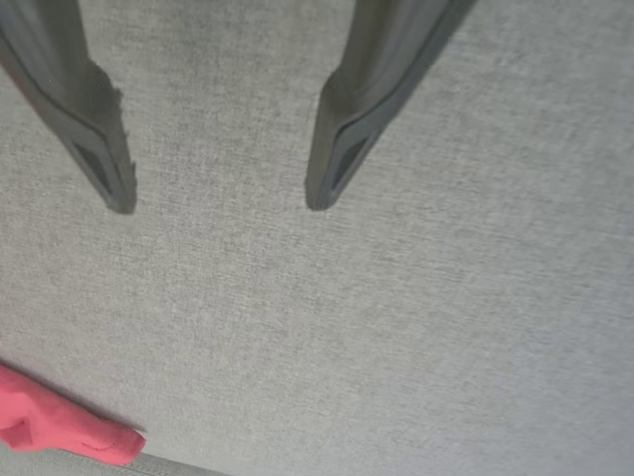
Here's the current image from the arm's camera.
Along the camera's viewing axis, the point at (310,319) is 7.0 inches out.
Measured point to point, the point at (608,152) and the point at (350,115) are 3.5 inches apart.
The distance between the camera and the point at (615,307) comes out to 6.7 inches.
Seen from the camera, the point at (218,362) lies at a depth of 7.9 inches.
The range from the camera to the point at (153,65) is 4.6 inches.
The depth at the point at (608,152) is 5.2 inches.
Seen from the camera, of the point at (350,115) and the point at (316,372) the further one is the point at (316,372).
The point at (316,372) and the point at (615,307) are 4.5 inches apart.
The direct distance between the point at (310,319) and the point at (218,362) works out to 2.2 inches.
